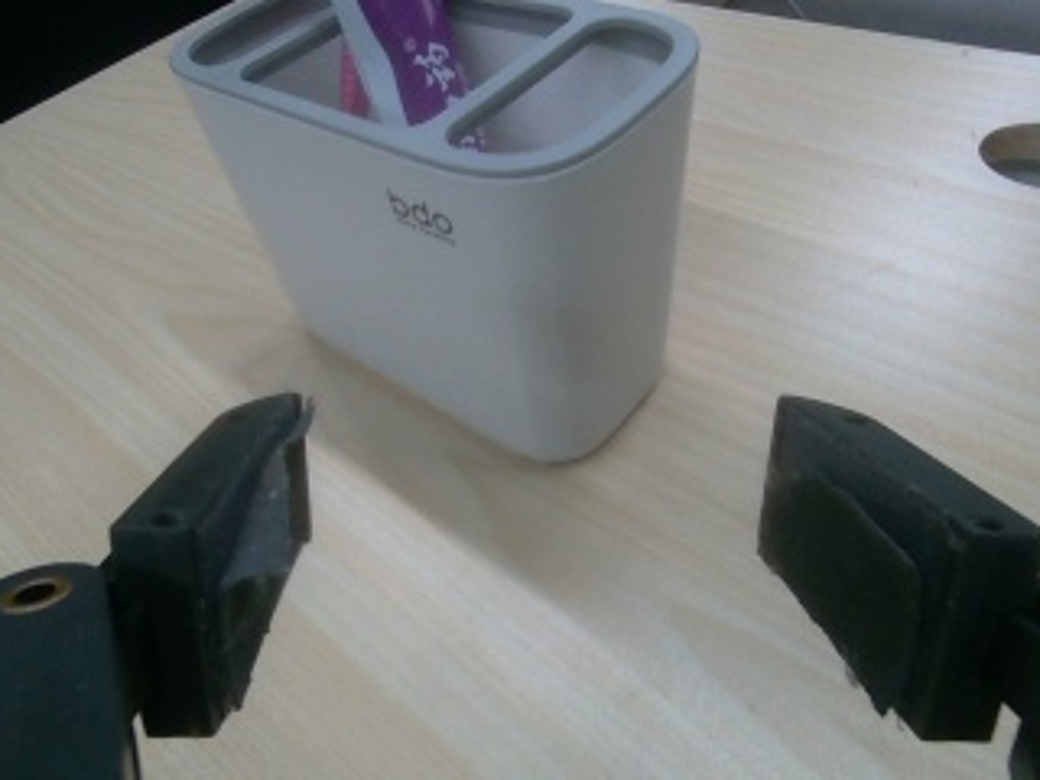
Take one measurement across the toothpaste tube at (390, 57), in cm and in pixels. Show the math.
Actual size ≈ 2.9 cm
Edges: (357, 69), (450, 38)
Size in pixels = sqrt((450 - 357)^2 + (69 - 38)^2) = 98 px
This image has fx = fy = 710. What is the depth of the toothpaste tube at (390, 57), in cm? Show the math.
Depth = focal length * actual size / size in pixels = 710 * 2.9 / 98 = 21.0 cm
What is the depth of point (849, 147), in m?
0.319
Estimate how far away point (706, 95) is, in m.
0.364
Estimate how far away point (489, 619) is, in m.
0.202
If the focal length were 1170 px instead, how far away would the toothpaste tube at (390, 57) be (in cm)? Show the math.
Depth = focal length * actual size / size in pixels = 1170 * 2.9 / 98 = 34.6 cm
